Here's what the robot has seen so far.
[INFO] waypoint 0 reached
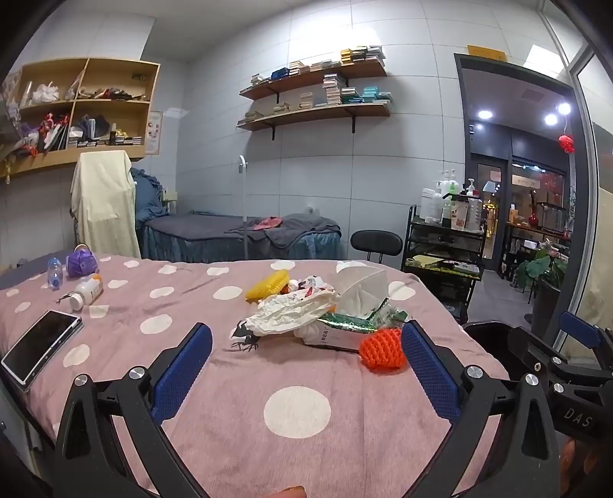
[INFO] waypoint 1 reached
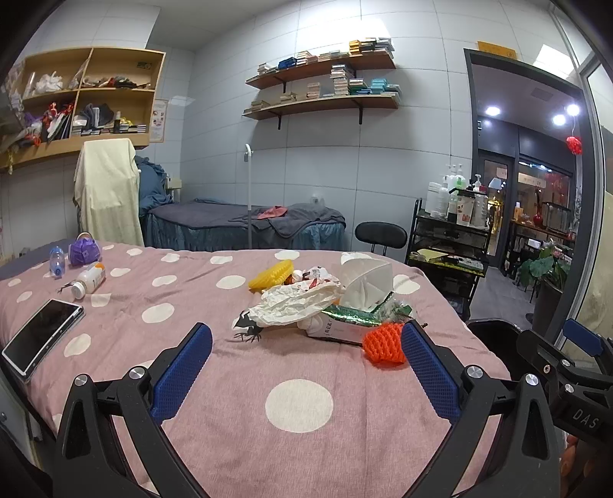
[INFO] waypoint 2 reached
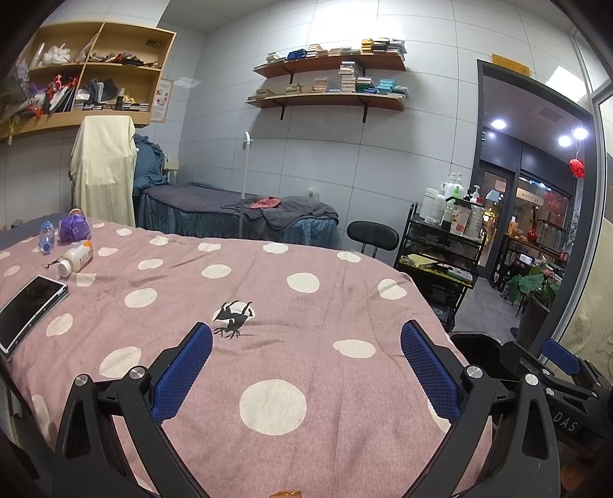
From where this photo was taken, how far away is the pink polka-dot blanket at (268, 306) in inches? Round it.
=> approximately 15 inches
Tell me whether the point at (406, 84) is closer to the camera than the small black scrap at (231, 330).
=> no
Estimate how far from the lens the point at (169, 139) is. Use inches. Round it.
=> approximately 90 inches
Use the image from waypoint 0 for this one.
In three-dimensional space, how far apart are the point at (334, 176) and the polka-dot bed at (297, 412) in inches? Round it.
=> approximately 60 inches
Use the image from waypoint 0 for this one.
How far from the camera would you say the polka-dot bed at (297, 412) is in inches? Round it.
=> approximately 8 inches
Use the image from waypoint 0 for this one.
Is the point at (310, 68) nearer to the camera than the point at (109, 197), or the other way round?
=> the point at (109, 197)
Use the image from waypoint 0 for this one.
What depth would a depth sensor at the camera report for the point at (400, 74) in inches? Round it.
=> approximately 44 inches
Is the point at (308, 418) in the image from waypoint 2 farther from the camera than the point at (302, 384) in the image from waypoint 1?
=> no
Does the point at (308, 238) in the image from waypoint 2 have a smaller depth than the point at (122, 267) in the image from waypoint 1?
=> no
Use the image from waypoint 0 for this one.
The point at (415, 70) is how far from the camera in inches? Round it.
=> approximately 41 inches
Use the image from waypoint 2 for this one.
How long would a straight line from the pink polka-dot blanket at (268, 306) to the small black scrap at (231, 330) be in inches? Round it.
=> approximately 4 inches
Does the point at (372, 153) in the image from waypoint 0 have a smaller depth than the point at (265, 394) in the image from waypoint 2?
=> no
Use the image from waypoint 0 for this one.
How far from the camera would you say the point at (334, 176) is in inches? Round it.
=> approximately 61 inches
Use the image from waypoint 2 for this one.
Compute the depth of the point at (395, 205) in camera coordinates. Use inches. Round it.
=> approximately 53 inches
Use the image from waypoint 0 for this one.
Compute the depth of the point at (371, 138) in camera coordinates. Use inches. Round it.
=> approximately 53 inches
